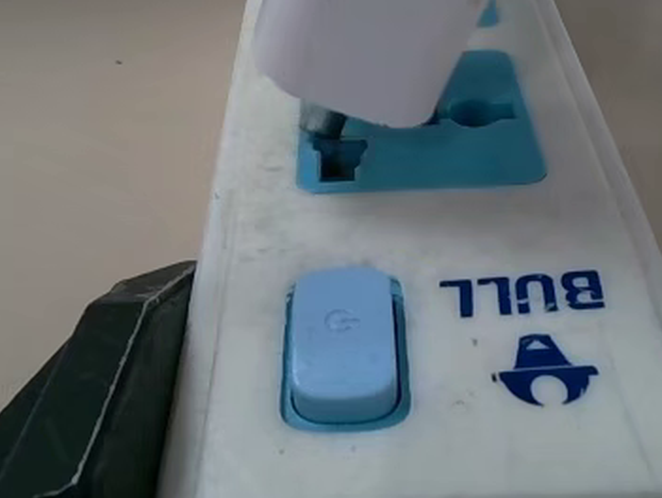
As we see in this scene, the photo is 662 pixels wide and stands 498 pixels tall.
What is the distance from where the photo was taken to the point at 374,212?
0.088 m

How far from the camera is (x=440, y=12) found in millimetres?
75

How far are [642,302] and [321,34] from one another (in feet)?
0.144

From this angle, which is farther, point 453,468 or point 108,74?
point 108,74

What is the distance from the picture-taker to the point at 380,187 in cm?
9.1

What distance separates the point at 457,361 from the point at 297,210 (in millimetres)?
28

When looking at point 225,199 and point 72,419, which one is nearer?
point 72,419

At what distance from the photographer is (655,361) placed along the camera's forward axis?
7.2 cm

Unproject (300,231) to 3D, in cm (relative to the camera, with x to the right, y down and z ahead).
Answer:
(-0.3, -0.2, 8.8)

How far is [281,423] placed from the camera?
0.071 metres

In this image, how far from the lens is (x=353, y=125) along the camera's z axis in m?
0.098

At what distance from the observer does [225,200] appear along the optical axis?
0.306 feet

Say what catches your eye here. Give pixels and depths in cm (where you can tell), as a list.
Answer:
- blue socket (423,134)
- power strip (432,391): 7.2 cm

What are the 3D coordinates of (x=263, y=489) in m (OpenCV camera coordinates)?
(-0.006, 0.021, 0.067)

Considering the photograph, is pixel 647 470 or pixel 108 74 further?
pixel 108 74

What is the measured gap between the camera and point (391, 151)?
0.310ft

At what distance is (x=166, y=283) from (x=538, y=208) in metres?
0.044
